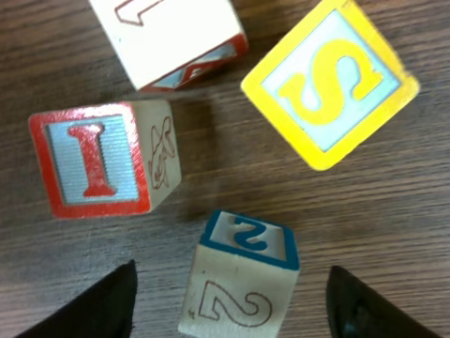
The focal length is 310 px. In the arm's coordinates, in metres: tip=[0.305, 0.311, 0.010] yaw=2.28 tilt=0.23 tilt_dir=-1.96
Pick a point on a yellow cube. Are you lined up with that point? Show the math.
Yellow cube: at (329, 84)
Where the gripper would land: (230, 280)
Error right in the image ≈ 0.023 m
Error up in the image ≈ 0.058 m
Image right, in the arm's axes = (cos(yaw), sin(yaw)) = (cos(2.28), sin(2.28)) = (-0.651, 0.759)
Image up, in the arm's axes = (-sin(yaw), cos(yaw)) = (-0.759, -0.651)
Move = error right × image right + error up × image up = 0.023 × (-0.651, 0.759) + 0.058 × (-0.759, -0.651) = (-0.059, -0.020) m
Target = tip + move = (0.305, 0.311) + (-0.059, -0.020) = (0.246, 0.291) m
Distance to move = √((-0.059)² + (-0.020)²) = 0.062 m
Lined up (within 0.02 m)? 0.062 ≥ 0.02, so no
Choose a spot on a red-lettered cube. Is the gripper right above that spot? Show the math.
Red-lettered cube: at (104, 145)
Where the gripper would land: (230, 280)
Error right in the image ≈ -0.032 m
Error up in the image ≈ 0.042 m
Image right, in the arm's axes = (cos(yaw), sin(yaw)) = (cos(2.28), sin(2.28)) = (-0.651, 0.759)
Image up, in the arm's axes = (-sin(yaw), cos(yaw)) = (-0.759, -0.651)
Move = error right × image right + error up × image up = -0.032 × (-0.651, 0.759) + 0.042 × (-0.759, -0.651) = (-0.011, -0.052) m
Target = tip + move = (0.305, 0.311) + (-0.011, -0.052) = (0.294, 0.259) m
Distance to move = √((-0.011)² + (-0.052)²) = 0.053 m
Lined up (within 0.02 m)? 0.053 ≥ 0.02, so no
